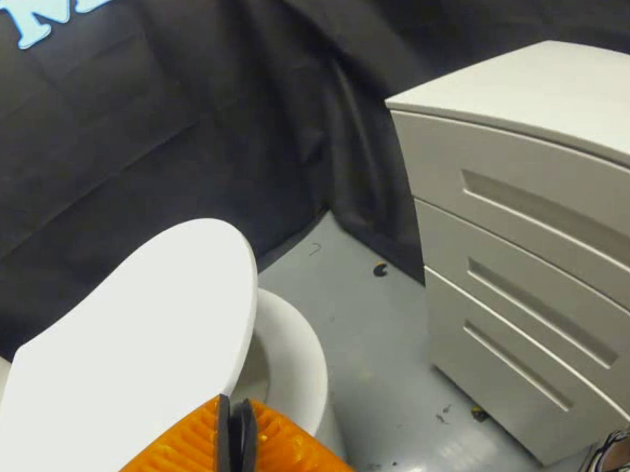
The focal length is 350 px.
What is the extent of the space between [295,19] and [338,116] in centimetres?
36.4

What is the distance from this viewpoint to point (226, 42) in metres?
0.865

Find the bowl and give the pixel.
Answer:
(293, 367)

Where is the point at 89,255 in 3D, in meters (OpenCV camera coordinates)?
(-0.599, 0.055, 0.807)

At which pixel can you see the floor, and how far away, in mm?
(383, 359), 643 mm

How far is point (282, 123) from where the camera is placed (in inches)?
40.69

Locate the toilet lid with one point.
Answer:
(129, 359)

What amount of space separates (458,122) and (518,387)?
13.77 inches

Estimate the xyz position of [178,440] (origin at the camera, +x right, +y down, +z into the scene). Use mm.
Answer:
(-42, 80, 95)

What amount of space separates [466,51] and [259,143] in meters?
0.658

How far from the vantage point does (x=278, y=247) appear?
42.77 inches

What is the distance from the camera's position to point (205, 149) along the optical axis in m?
0.916

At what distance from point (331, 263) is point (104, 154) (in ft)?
2.236

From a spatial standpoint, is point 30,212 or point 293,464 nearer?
point 293,464

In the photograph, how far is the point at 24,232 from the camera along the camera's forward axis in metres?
0.695

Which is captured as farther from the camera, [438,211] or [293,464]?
[438,211]

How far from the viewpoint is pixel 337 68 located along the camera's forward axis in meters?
0.902

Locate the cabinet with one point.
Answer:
(554, 283)

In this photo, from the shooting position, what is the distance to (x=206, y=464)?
8.3cm

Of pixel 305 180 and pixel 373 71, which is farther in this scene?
pixel 305 180

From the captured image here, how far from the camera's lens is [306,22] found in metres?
0.838
